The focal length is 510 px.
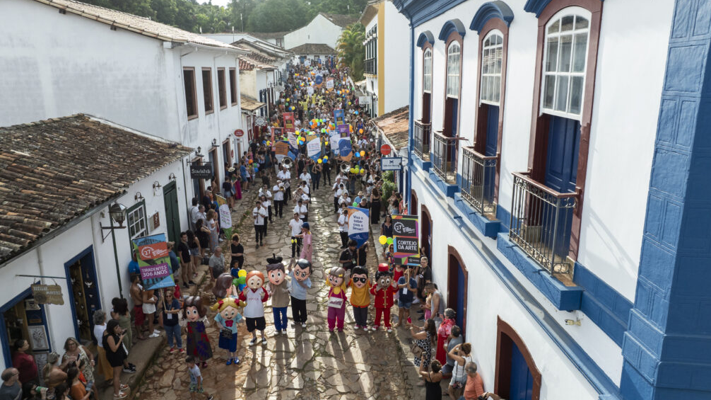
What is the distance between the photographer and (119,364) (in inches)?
325

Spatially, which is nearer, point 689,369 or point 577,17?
point 689,369

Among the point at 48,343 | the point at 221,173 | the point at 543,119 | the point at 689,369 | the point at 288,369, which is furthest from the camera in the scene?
the point at 221,173

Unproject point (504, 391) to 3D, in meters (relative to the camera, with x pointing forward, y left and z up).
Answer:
(7.01, -2.07, -2.64)

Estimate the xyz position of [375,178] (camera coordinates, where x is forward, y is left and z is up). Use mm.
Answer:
(18735, -744, 807)

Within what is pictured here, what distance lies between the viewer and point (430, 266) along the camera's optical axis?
12.1m

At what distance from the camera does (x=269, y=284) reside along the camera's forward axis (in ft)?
35.1

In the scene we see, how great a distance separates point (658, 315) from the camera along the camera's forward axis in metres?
3.61

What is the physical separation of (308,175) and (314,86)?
34.9 meters

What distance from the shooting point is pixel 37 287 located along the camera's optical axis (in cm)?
692

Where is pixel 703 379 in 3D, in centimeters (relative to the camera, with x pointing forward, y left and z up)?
(365, -251, -129)

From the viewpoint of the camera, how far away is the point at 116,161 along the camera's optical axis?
11103 millimetres

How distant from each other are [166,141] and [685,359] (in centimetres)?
1331

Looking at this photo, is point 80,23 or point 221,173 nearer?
point 80,23

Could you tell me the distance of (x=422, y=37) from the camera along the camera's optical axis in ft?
37.8

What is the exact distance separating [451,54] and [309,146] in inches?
434

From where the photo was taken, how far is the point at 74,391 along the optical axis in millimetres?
7213

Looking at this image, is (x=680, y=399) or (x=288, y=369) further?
(x=288, y=369)

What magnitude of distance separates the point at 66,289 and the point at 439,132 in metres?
7.44

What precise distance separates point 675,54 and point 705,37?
26cm

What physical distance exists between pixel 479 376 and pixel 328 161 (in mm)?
15844

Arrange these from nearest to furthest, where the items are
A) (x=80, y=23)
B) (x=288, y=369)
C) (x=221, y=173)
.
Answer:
(x=288, y=369), (x=80, y=23), (x=221, y=173)

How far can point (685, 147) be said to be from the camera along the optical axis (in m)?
3.29
